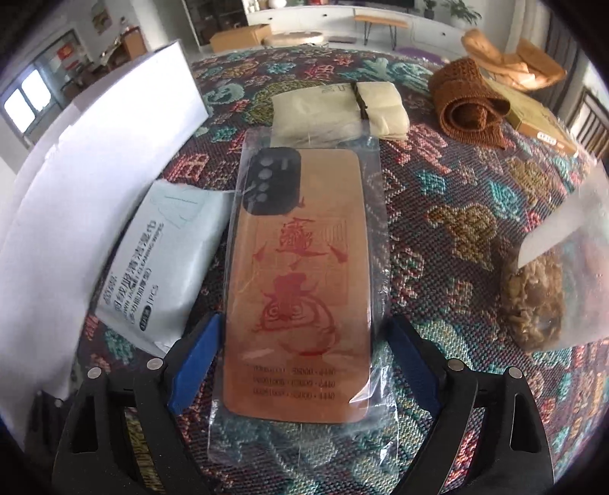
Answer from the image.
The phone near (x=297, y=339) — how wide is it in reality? 7.1 cm
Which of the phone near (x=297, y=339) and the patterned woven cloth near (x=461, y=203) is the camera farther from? The patterned woven cloth
